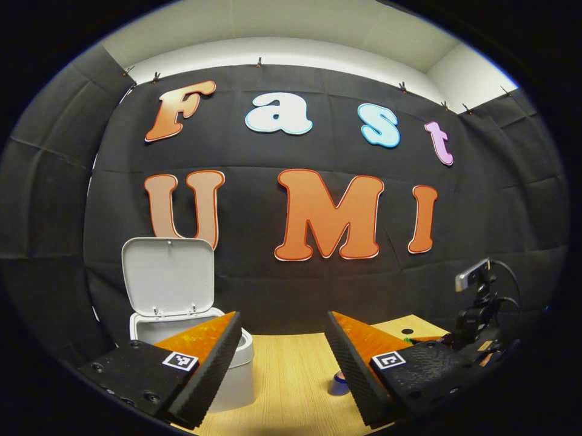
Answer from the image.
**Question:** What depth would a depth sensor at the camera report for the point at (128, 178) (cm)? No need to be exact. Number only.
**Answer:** 61

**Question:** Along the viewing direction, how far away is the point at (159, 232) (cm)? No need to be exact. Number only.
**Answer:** 62

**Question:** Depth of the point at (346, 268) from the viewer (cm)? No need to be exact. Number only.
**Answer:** 65

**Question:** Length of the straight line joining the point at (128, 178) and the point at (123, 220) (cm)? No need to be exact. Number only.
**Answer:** 21

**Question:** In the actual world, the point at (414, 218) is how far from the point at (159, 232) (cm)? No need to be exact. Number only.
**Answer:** 101

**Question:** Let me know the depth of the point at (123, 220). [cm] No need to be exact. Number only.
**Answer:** 60

